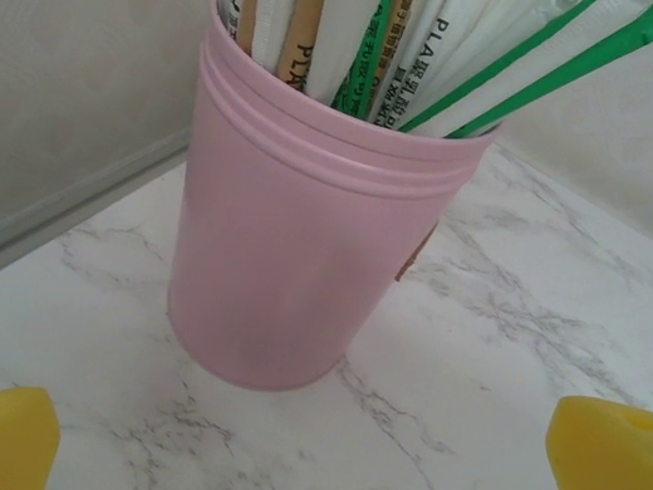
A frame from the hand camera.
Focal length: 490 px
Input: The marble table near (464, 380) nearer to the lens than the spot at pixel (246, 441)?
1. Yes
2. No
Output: 2. No
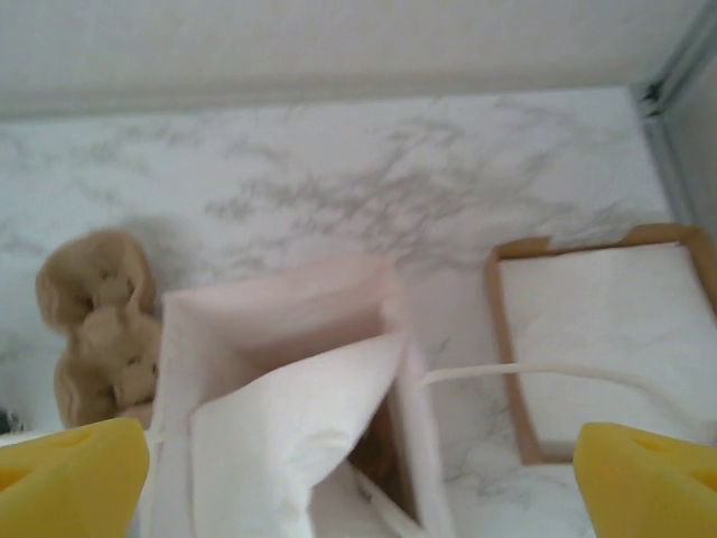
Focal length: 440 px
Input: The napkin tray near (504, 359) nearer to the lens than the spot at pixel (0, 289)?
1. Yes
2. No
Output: 1. Yes
